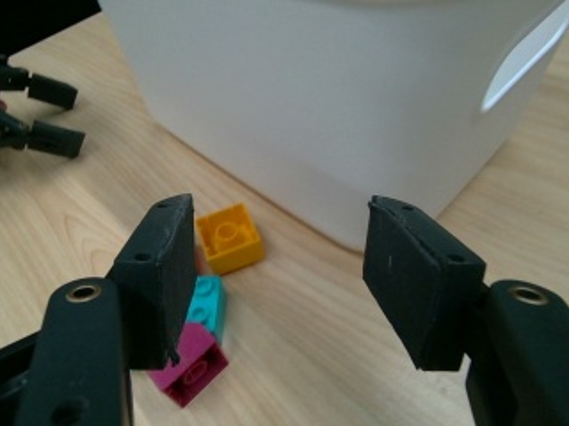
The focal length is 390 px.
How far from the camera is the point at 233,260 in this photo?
218mm

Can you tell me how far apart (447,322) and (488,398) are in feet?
0.047

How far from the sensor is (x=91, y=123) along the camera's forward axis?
34.4 cm

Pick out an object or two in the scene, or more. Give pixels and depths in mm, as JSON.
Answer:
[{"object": "magenta brick", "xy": [191, 368], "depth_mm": 173}, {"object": "orange brick", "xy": [230, 236], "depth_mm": 229}, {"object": "cyan brick", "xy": [207, 300], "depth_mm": 196}]

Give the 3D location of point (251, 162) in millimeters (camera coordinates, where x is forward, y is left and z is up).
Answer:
(230, 20, 30)

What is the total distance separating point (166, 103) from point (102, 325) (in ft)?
0.775

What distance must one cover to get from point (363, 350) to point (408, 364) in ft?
0.069

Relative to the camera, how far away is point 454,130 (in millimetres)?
155

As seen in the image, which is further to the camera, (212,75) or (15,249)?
(15,249)

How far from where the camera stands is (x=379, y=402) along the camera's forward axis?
0.591ft

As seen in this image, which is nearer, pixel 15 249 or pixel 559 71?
pixel 15 249

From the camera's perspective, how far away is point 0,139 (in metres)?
0.254

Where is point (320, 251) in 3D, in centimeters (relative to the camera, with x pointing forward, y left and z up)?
(23.4, -2.1, -2.3)

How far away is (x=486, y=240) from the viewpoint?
0.757 ft

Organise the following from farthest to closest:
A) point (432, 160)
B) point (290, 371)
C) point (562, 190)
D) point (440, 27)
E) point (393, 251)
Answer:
1. point (562, 190)
2. point (290, 371)
3. point (432, 160)
4. point (440, 27)
5. point (393, 251)

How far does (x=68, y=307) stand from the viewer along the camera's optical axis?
0.062 m

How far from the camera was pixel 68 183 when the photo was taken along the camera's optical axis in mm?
293

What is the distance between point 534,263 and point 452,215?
4.8 centimetres
